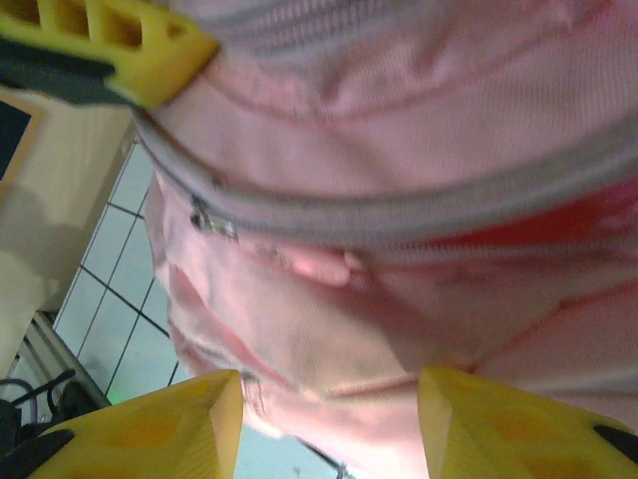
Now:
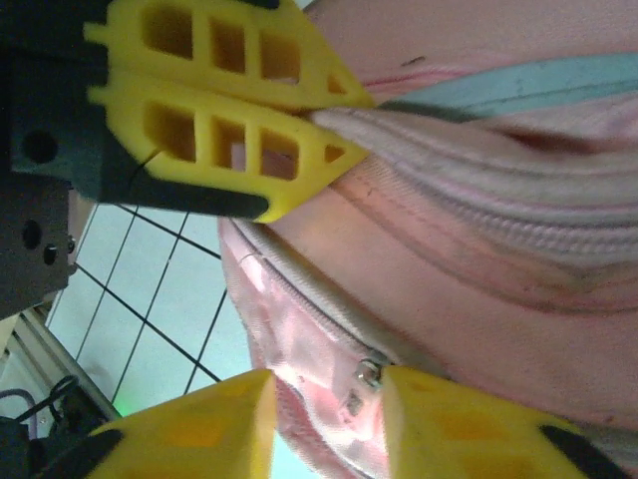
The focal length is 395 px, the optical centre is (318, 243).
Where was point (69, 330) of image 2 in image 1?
[72, 329]
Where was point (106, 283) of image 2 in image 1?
[108, 282]
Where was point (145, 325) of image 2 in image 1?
[139, 317]
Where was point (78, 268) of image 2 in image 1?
[84, 270]
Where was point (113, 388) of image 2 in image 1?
[107, 381]
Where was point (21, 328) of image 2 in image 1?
[31, 333]
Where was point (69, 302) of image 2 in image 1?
[74, 303]
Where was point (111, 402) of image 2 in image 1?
[104, 396]
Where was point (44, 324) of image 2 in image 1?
[51, 327]
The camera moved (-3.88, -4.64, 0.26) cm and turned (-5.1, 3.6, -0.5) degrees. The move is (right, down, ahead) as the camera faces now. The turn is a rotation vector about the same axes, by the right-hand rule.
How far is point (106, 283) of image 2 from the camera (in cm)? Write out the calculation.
Match in image 1: (108, 282)
Lens distortion: small
With the camera's turn undone = (108, 282) rotated by (5.1, -3.6, 0.5) degrees = (76, 245)
Shift in y = 245 - 283 = -38 px
Pixels from centre = 245 - 243 = 2 px
Depth = (focal length * move down - pixels from centre * move ahead) / shift = (395 * (-4.64) - 2 * 0.26) / (-38) = (-1832.8 - 0.52) / (-38) = -1833.32 / (-38) = 48.2 cm
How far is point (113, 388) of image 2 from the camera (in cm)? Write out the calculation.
Match in image 1: (107, 381)
Lens distortion: small
With the camera's turn undone = (107, 381) rotated by (5.1, -3.6, 0.5) degrees = (79, 345)
Shift in y = 345 - 388 = -43 px
Pixels from centre = 345 - 243 = 102 px
Depth = (focal length * move down - pixels from centre * move ahead) / shift = (395 * (-4.64) - 102 * 0.26) / (-43) = (-1832.8 - 26.52) / (-43) = -1859.32 / (-43) = 43.2 cm
